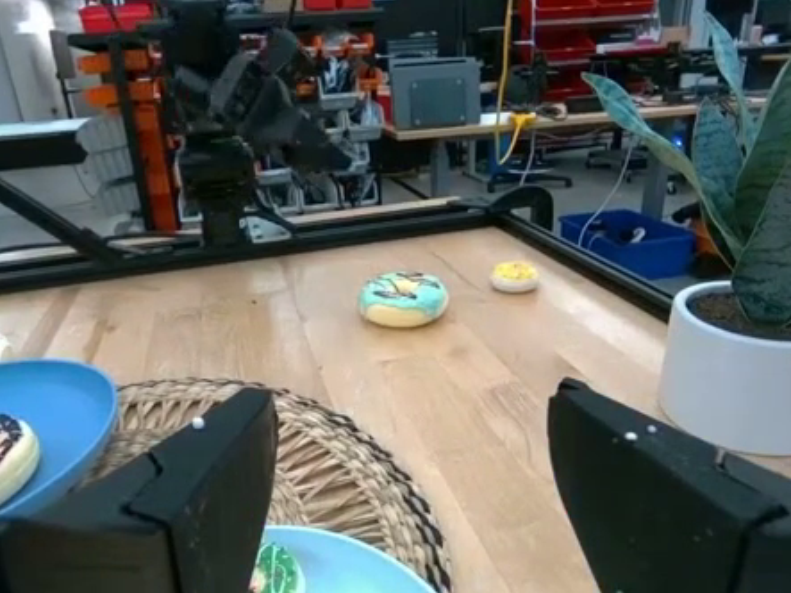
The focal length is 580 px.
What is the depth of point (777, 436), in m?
0.333
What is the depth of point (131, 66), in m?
2.294
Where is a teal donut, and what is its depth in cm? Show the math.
Pixel: (402, 300)
Edge pixels: (359, 300), (447, 300)
Size in pixels = 447 - 359 = 88 px
Real size: about 7.9 cm
Depth = focal length * real size / size in pixels = 580 * 7.9 / 88 = 52.1 cm
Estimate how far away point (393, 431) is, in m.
0.384
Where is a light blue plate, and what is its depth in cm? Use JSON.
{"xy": [363, 588], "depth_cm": 25.3}
